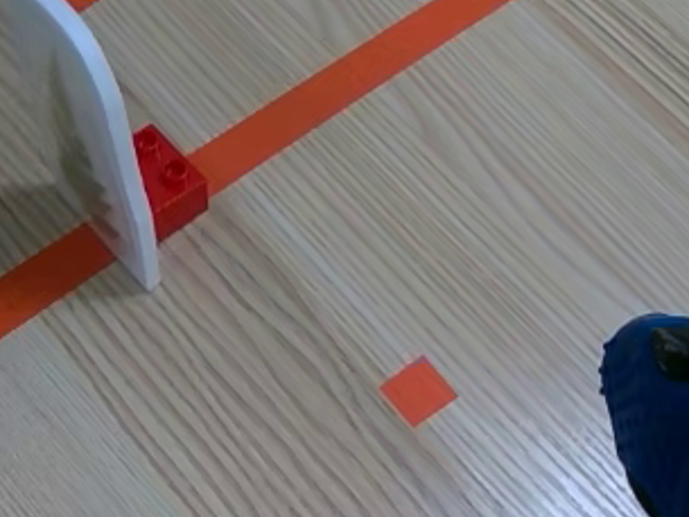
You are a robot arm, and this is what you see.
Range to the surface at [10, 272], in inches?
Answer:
About 12.5 inches.
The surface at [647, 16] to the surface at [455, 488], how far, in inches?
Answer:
About 8.9 inches.
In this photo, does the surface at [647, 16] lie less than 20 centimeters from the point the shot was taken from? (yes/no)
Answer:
No.
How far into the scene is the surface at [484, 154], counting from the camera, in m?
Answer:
About 0.351 meters.
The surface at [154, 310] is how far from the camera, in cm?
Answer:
About 31.4 centimeters.
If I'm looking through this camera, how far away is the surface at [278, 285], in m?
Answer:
About 0.321 meters.
